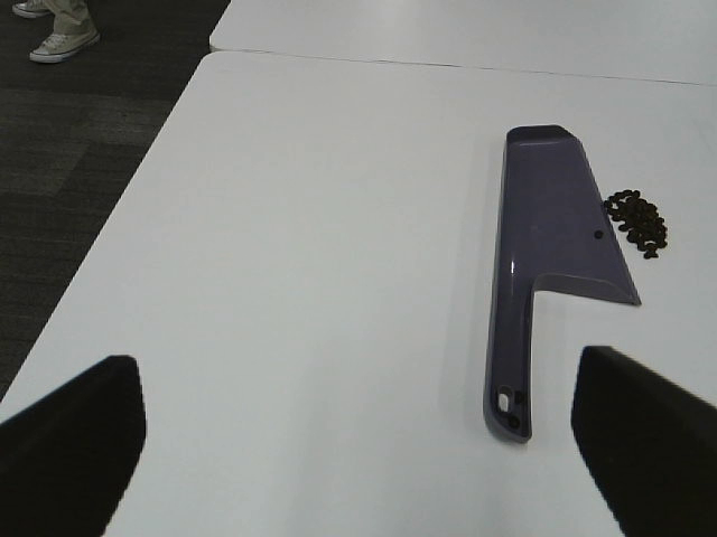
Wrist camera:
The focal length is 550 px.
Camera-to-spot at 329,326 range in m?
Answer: About 0.439 meters.
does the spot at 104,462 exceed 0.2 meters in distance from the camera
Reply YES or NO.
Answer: NO
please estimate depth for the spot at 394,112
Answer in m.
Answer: The camera is 0.624 meters from the spot at 394,112.
